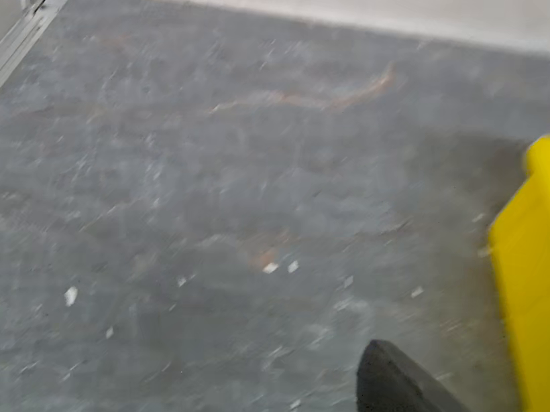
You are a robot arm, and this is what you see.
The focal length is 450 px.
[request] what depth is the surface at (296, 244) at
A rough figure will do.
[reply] ~13 inches
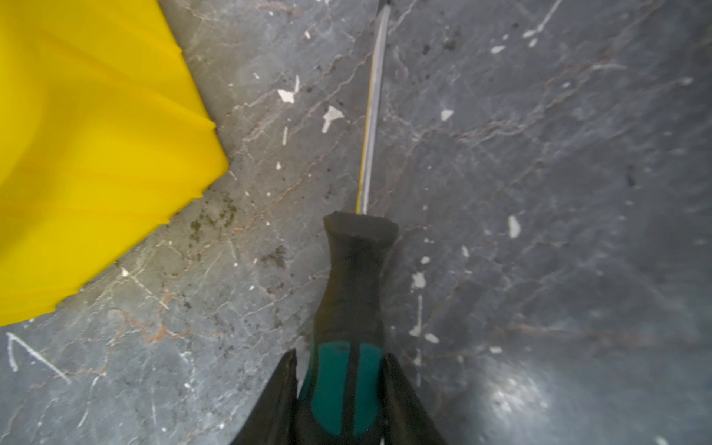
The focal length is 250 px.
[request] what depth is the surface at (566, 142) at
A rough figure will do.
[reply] ~3 inches
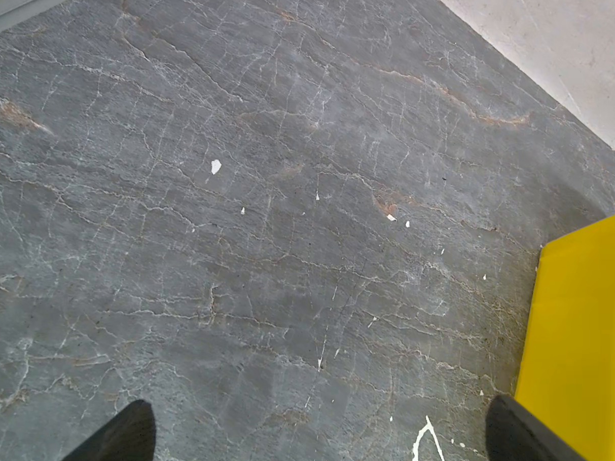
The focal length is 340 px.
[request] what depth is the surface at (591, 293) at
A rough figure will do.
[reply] ~9 inches
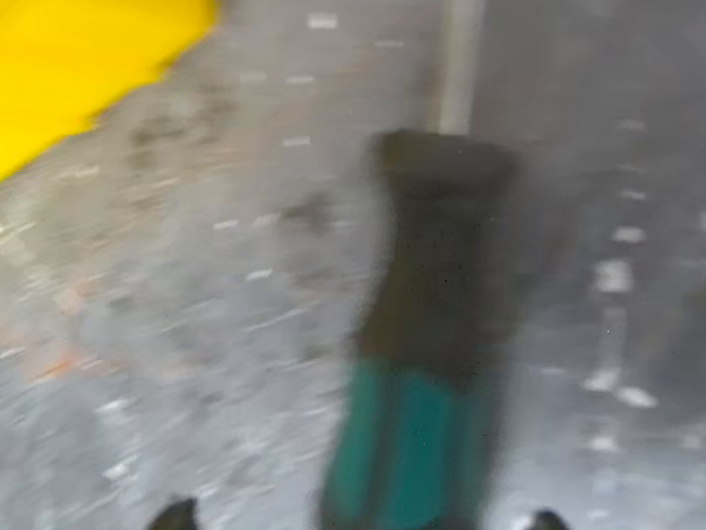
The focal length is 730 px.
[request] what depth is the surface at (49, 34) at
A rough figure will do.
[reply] ~5 inches
